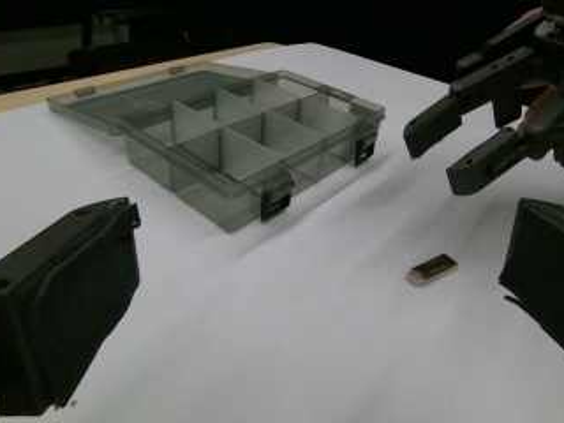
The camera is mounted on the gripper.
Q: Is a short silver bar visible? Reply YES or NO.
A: YES.
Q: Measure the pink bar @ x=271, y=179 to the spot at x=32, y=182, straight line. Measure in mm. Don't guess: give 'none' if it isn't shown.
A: none
